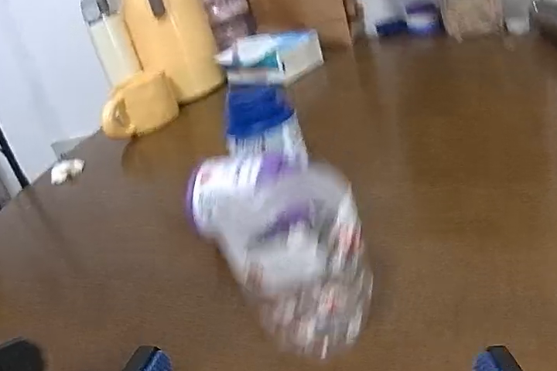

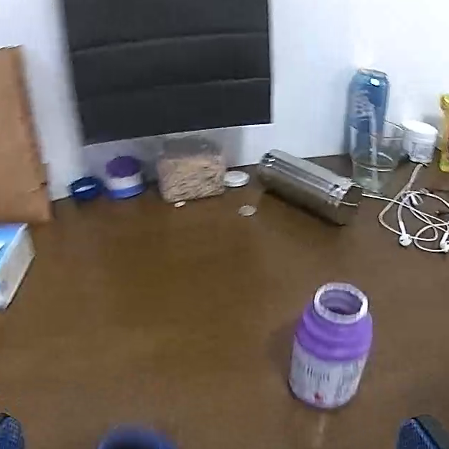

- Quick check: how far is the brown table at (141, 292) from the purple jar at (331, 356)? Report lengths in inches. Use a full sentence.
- The brown table at (141, 292) and the purple jar at (331, 356) are 9.6 in apart.
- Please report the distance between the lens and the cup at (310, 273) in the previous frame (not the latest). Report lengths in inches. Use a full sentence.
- The camera is separated from the cup at (310, 273) in the previous frame (not the latest) by 8.6 in.
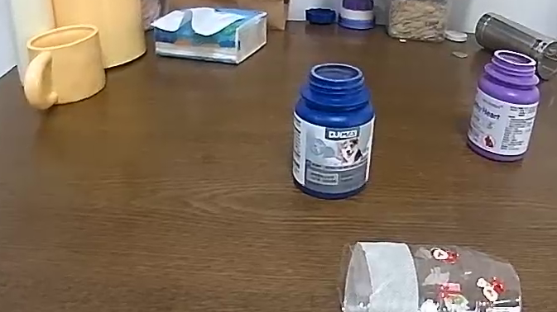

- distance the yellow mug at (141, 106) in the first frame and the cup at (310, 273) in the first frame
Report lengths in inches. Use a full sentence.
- The distance of the yellow mug at (141, 106) in the first frame from the cup at (310, 273) in the first frame is about 21.8 in.
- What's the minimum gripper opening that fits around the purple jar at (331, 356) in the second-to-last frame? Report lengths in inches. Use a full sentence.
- The real width of the purple jar at (331, 356) in the second-to-last frame is roughly 2.4 in.
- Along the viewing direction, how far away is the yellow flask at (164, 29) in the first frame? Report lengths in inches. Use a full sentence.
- In camera coordinates, the yellow flask at (164, 29) in the first frame has a depth of 27.1 in.
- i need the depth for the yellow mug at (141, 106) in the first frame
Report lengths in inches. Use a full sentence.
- The distance from the camera to the yellow mug at (141, 106) in the first frame is 26.1 in.
